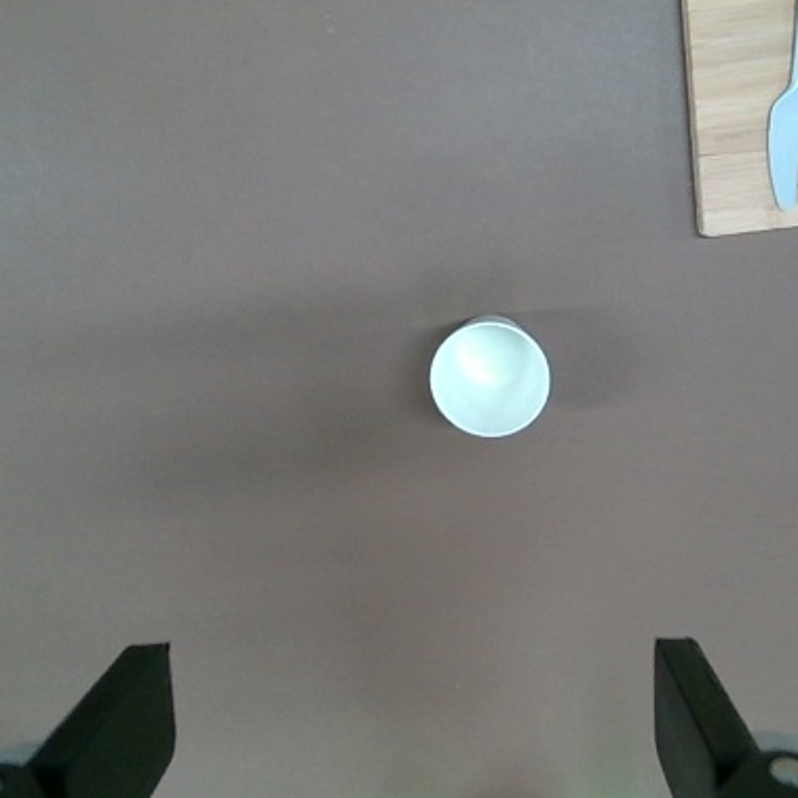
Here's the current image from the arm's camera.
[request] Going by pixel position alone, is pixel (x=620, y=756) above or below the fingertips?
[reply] below
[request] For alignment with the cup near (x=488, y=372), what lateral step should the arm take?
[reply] right: 30 mm
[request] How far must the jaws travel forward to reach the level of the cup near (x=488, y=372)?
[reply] 416 mm
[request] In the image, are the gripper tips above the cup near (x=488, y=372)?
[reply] no
